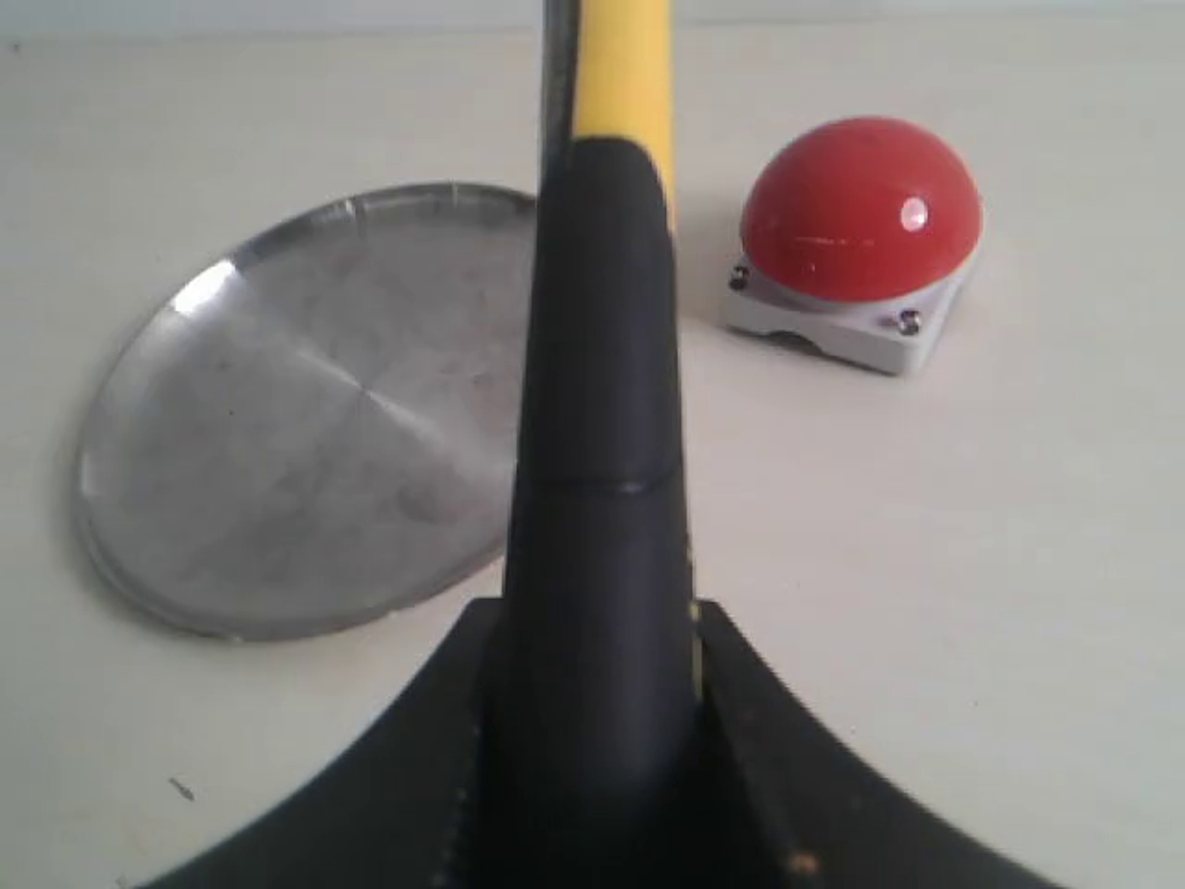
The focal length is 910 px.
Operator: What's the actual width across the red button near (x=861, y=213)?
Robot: about 8.7 cm
